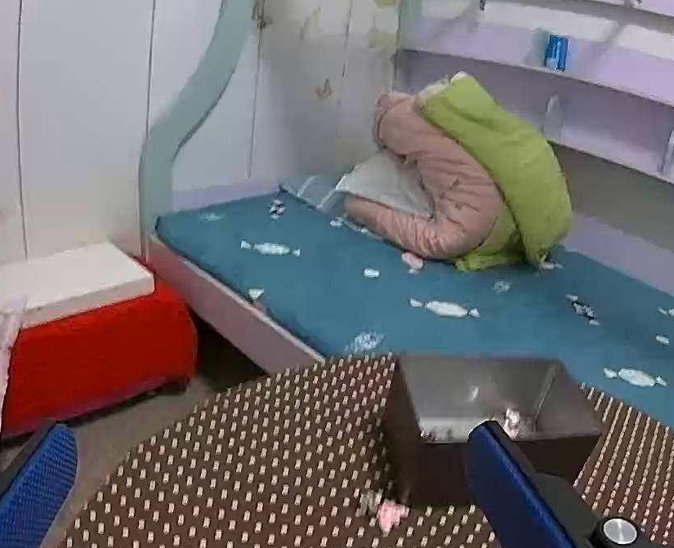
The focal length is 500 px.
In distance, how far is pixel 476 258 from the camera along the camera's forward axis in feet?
4.775

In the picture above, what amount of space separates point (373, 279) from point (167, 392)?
69.3cm

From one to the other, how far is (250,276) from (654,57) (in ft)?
4.965

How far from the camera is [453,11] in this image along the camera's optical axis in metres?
1.842

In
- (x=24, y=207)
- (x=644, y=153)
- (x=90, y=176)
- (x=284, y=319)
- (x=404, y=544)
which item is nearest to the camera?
(x=404, y=544)

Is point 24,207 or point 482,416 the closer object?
point 482,416

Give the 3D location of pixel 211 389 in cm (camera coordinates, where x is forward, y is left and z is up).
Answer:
(144.9, 37.5, -35.0)

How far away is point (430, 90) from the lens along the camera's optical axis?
57.83 inches

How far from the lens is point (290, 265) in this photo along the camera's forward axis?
1.318 metres

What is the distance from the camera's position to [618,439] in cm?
39.6

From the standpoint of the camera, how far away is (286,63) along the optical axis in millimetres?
1658

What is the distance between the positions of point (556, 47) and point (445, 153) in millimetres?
657

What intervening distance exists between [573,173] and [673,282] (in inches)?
21.12

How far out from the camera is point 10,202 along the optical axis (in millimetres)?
1163

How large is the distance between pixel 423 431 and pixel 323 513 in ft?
0.288

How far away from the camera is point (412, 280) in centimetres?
134.3

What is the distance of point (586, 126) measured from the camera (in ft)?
5.112

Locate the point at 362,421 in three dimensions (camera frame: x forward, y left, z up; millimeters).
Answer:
(396, -22, -119)

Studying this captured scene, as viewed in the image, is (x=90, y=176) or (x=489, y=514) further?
(x=90, y=176)

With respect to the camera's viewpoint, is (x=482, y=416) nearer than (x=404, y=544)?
No

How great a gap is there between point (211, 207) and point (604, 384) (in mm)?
1292

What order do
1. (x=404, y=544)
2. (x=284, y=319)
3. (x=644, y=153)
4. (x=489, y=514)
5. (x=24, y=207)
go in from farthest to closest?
(x=644, y=153) > (x=24, y=207) > (x=284, y=319) > (x=404, y=544) > (x=489, y=514)

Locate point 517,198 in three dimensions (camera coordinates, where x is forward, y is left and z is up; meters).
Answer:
(1.385, -0.529, 0.220)
